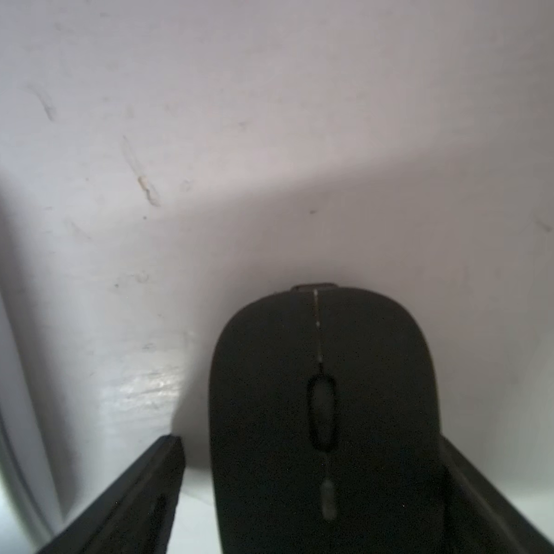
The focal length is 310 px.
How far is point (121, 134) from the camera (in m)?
0.079
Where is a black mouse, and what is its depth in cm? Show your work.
Position in the image: (347, 470)
Opposite edges: (209, 419), (438, 418)
Size in the image = √((438 − 209)² + (419 − 418)²) = 229 px
Real size ≈ 5.4 cm
Distance = focal length × real size ÷ size in the image = 310 × 5.4 ÷ 229 = 7.3 cm
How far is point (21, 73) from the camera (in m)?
0.076
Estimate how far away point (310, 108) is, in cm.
7.8
